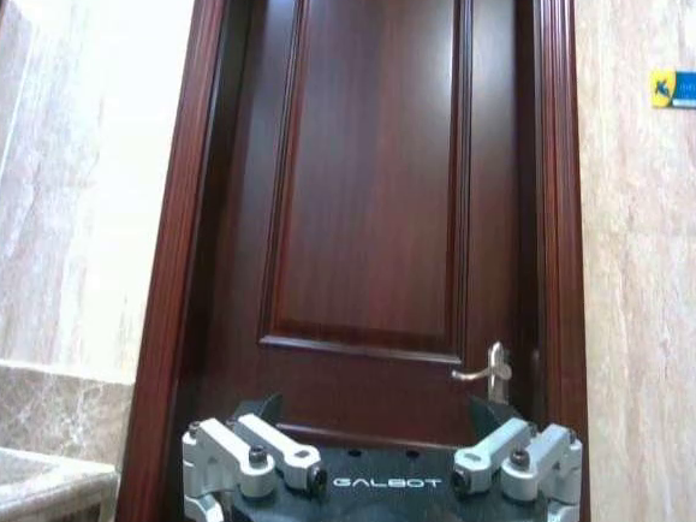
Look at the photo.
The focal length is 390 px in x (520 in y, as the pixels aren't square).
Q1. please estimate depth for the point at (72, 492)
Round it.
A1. 58 centimetres

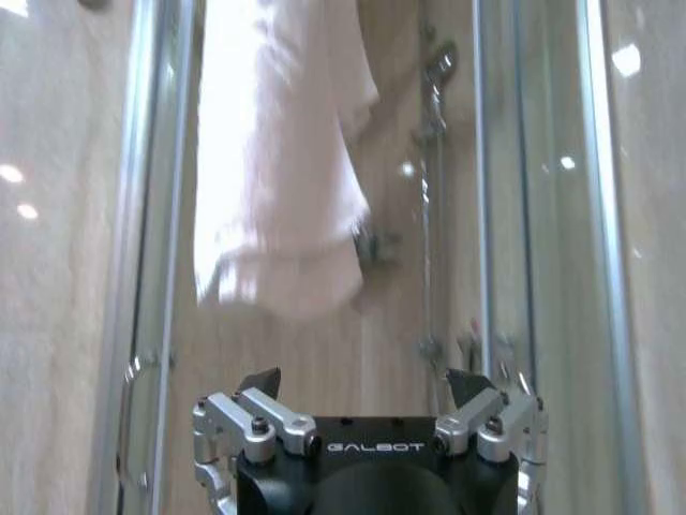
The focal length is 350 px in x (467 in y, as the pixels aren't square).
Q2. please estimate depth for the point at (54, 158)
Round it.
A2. 74 centimetres

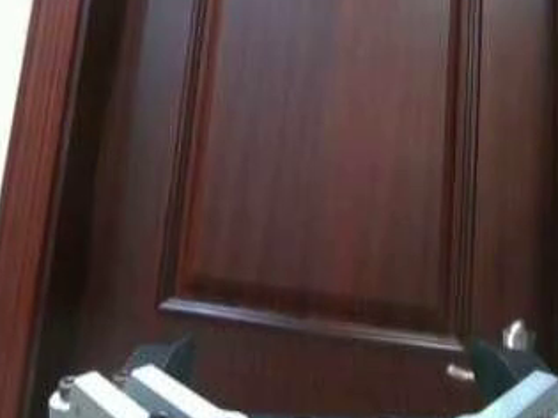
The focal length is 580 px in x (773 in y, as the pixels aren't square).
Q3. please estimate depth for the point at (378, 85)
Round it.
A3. 85 centimetres

